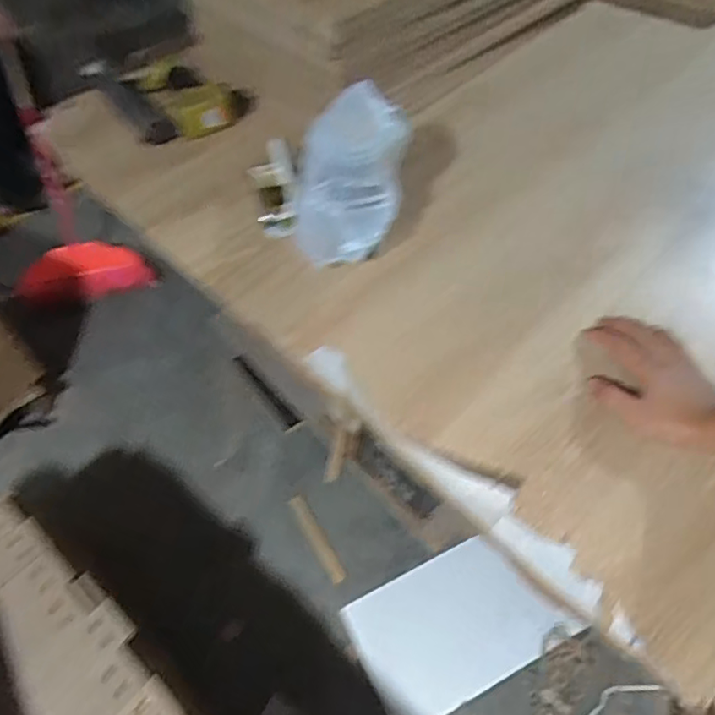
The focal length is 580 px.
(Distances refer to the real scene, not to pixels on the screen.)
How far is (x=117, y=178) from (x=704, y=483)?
91.7 centimetres

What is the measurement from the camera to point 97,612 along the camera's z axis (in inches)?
35.57

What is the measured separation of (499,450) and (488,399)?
0.070 metres

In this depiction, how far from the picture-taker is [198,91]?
96.0cm

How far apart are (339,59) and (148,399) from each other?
1189mm

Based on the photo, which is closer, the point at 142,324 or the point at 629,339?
the point at 629,339

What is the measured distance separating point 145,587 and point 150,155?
865 mm

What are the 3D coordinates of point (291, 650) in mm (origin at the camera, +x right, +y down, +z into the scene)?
(-141, 623, 1233)

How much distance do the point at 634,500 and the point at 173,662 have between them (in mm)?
972

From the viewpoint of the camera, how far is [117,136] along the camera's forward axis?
0.949m

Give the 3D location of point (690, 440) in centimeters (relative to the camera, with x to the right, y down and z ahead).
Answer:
(34.5, 8.6, 60.0)

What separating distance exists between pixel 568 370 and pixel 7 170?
6.123 ft

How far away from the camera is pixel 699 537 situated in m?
0.576

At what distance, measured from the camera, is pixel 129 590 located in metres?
1.206

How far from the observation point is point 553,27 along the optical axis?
3.594 ft

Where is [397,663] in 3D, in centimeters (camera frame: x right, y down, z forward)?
(8.6, 65.2, 123.7)

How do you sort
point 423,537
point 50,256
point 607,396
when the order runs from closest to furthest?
point 607,396 → point 423,537 → point 50,256

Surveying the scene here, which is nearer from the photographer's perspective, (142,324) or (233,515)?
(233,515)

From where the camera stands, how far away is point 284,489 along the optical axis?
1409mm

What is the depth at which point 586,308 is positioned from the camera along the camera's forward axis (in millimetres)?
747

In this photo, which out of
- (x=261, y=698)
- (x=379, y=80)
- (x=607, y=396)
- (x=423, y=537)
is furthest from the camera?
(x=423, y=537)

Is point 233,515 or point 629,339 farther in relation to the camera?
point 233,515

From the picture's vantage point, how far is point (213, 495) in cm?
138.8
